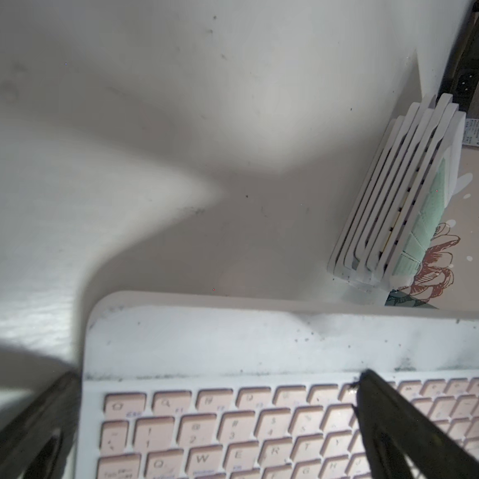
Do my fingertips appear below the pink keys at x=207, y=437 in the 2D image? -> No.
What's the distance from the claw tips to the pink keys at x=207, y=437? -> My estimate: 1.1 inches.
